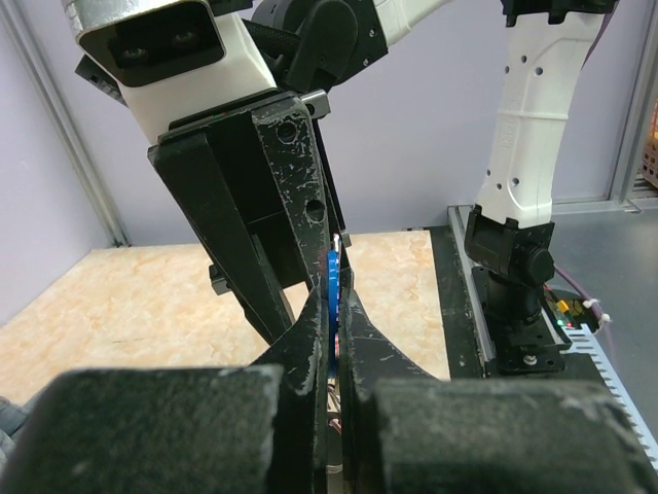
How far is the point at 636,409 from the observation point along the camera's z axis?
383 millimetres

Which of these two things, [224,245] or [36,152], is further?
[36,152]

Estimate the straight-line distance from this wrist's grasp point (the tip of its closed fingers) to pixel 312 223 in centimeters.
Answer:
3.4

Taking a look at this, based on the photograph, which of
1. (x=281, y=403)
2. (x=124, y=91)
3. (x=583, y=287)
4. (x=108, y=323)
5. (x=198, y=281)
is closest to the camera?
(x=281, y=403)

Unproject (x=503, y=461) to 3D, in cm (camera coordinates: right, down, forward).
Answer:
(1.3, 1.6, 3.0)

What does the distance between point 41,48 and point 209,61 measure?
804 mm

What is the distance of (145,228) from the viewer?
90.4cm

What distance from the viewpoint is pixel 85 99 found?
0.76m

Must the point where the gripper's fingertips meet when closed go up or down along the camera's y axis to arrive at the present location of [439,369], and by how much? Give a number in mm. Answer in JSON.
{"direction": "down", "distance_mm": 121}

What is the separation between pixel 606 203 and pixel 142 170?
0.90 metres

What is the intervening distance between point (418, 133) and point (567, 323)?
399 mm

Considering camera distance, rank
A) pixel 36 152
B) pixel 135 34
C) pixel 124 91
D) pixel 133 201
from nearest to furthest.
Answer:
pixel 135 34
pixel 124 91
pixel 36 152
pixel 133 201

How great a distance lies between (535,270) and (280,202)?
1.134ft

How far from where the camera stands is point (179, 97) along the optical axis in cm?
15.2

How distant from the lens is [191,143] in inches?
5.79

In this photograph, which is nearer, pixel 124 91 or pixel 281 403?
pixel 281 403

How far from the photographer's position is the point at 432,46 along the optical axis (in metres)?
0.64

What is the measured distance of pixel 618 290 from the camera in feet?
1.72

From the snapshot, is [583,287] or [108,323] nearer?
[583,287]

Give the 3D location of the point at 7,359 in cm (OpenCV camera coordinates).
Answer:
(-48.0, 16.4, 58.3)

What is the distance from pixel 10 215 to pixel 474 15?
2.743 feet

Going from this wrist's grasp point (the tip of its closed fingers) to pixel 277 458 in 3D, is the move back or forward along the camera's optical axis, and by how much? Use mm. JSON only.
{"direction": "back", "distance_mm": 108}

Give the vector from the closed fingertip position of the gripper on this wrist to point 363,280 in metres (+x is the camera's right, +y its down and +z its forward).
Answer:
(0.044, 0.032, 0.479)

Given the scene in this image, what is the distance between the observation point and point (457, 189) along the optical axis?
0.77 meters

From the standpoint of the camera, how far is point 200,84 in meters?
0.15

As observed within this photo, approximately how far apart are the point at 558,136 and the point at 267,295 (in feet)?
1.14

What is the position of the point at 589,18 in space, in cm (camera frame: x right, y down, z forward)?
(20.8, -18.7, 32.4)
